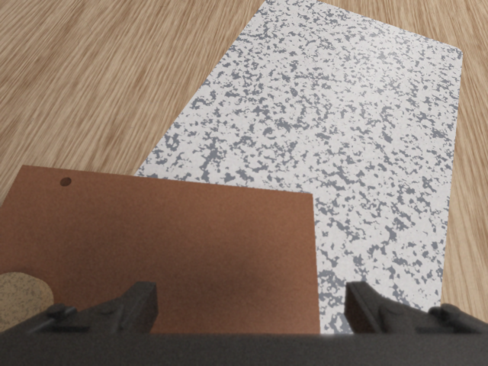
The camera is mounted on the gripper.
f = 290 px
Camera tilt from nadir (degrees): 29 deg
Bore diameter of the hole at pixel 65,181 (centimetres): 0.7 centimetres
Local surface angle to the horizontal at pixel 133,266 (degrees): 0 deg
